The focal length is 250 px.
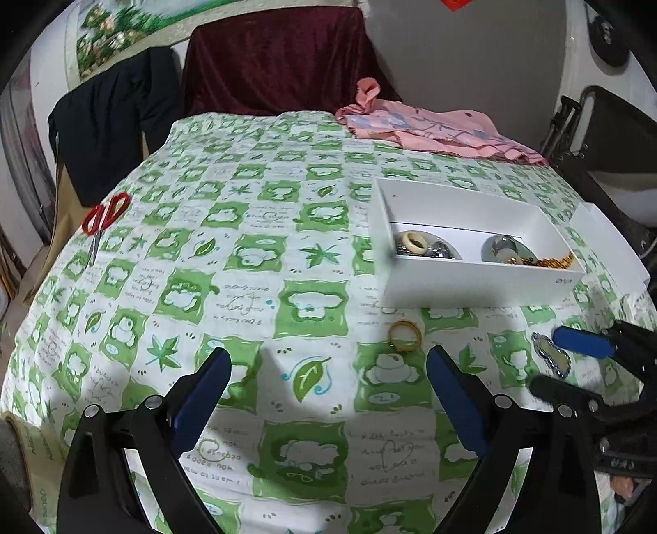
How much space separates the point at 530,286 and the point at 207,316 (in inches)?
9.00

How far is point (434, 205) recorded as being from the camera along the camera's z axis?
0.20 meters

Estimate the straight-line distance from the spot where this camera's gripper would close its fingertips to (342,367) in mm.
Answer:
16

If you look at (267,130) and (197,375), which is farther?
(267,130)

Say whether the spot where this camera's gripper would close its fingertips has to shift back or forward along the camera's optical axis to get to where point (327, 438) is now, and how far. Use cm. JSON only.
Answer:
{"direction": "back", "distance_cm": 2.2}

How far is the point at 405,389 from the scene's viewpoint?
126 mm

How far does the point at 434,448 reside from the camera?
102 millimetres

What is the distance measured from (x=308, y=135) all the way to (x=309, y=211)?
0.23 m

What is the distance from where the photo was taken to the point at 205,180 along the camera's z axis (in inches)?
10.83

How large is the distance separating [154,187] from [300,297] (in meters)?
0.29

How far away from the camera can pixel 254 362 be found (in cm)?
13.3

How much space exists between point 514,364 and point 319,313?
139mm

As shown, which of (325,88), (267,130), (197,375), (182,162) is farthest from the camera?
(325,88)

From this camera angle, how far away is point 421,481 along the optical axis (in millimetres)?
90

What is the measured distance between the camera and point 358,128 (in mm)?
359

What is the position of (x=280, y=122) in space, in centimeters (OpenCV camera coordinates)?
(-9.7, -30.8, 41.9)

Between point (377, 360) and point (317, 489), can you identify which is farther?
point (377, 360)

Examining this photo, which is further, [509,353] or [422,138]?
[422,138]

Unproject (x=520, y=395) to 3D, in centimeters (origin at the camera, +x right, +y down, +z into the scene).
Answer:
(12.2, 7.4, 11.5)

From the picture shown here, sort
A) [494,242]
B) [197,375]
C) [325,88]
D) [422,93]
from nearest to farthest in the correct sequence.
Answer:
[197,375] < [494,242] < [325,88] < [422,93]

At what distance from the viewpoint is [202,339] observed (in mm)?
140

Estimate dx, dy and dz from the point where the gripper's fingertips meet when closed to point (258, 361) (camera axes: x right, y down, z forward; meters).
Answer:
(-0.040, 0.011, 0.003)

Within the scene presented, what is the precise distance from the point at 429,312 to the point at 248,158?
305mm

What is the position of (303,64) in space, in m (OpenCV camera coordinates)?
(-0.057, -0.468, 0.399)

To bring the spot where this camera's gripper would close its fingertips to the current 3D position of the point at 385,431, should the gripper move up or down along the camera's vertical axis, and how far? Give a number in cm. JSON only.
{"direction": "down", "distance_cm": 4.2}

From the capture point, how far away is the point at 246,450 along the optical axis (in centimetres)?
10.1

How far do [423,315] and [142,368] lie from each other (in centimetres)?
18.8
